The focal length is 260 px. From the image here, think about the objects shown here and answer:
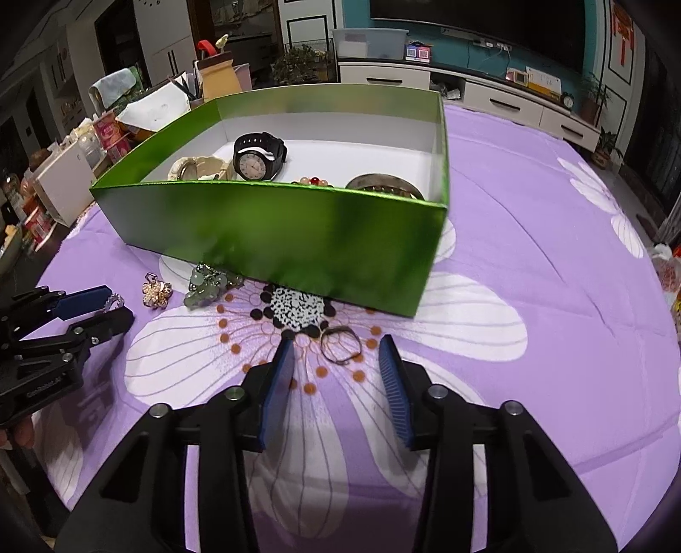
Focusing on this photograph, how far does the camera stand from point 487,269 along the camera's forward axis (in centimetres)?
15.4

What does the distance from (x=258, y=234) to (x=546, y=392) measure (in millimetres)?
176

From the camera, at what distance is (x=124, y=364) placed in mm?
125

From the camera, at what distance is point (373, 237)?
3.92 inches

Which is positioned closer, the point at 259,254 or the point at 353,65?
the point at 259,254

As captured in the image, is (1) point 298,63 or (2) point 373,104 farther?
(1) point 298,63

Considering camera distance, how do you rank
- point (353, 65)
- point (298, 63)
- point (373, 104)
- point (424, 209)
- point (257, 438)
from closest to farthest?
point (257, 438), point (424, 209), point (373, 104), point (353, 65), point (298, 63)

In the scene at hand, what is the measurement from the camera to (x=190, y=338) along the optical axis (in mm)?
137

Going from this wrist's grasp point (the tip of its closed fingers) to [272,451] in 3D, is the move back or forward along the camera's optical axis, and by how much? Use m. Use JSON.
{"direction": "back", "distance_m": 0.030}

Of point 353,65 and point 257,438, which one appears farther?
point 353,65

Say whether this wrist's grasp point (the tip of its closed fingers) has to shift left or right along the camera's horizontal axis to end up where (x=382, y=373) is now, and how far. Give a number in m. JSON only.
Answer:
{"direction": "right", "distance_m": 0.020}

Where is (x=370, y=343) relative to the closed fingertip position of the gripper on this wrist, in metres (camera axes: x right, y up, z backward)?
(0.016, 0.002, -0.002)

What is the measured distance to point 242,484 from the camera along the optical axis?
46mm

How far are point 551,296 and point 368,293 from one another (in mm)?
132

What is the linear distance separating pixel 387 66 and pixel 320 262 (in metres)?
1.775

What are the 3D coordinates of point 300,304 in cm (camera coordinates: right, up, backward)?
(-2.1, -1.6, -14.8)

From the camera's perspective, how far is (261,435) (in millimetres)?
63

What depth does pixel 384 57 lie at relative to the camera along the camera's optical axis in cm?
123.6

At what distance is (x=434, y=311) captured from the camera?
13.9 cm

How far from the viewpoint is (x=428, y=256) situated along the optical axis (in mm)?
97

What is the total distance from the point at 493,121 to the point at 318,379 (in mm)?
490

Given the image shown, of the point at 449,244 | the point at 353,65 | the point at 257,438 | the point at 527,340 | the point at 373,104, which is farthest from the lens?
the point at 353,65

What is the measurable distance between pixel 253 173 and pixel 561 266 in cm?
27.6

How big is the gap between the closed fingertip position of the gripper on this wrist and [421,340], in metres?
0.043

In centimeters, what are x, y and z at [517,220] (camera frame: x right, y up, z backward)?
(15.5, 4.8, -18.2)

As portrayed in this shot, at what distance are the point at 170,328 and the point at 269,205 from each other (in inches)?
4.25

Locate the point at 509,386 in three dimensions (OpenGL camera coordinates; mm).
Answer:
(91, -57, -107)
